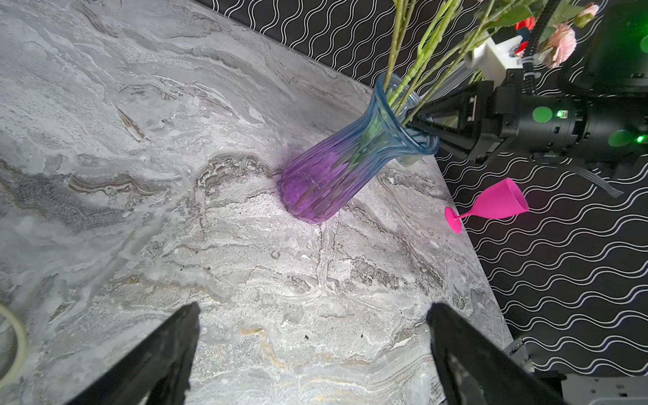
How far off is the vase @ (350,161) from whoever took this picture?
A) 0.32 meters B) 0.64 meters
A)
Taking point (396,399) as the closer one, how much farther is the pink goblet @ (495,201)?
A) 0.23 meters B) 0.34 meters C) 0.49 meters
A)
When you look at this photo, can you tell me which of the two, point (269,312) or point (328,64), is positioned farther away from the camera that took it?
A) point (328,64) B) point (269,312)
A)
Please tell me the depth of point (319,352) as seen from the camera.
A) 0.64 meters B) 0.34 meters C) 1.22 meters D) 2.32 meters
B)
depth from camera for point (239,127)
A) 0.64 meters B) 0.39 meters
B)
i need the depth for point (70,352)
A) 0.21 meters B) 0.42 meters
A)
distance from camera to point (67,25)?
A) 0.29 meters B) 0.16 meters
A)
